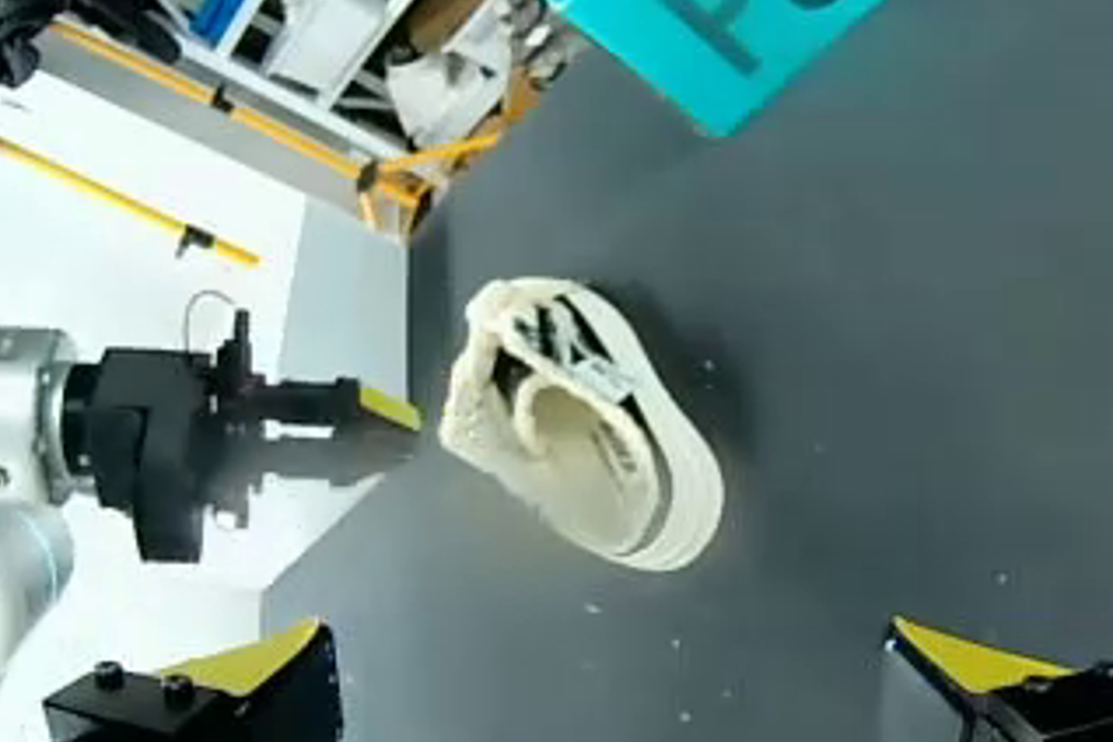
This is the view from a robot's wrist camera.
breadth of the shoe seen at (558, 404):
11.1 centimetres
